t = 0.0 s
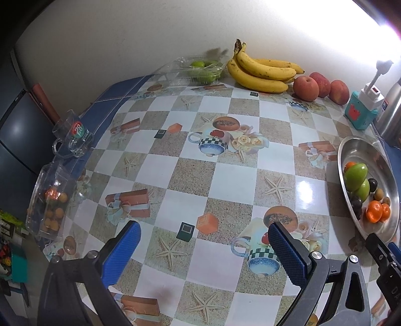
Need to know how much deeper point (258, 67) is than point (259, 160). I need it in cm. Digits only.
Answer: 5.2
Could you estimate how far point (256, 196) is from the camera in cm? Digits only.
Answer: 21.4
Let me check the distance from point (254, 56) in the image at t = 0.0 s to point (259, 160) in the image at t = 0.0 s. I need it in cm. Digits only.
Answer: 37.4
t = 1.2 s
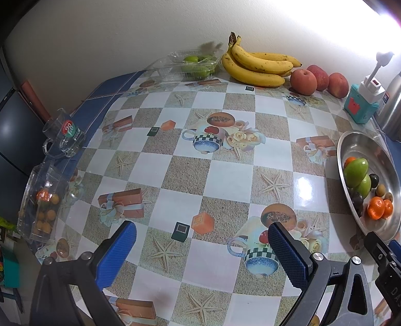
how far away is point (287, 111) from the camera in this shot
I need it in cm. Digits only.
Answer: 28.9
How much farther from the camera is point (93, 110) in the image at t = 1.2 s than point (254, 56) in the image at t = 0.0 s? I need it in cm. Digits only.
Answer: 7.2
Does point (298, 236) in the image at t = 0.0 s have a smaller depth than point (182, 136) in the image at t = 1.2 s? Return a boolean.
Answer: true
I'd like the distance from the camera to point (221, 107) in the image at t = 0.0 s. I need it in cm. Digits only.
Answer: 31.5
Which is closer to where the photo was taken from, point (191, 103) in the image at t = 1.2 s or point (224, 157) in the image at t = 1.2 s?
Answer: point (224, 157) in the image at t = 1.2 s
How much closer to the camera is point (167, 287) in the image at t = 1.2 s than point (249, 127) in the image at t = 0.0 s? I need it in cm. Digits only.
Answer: 12.2
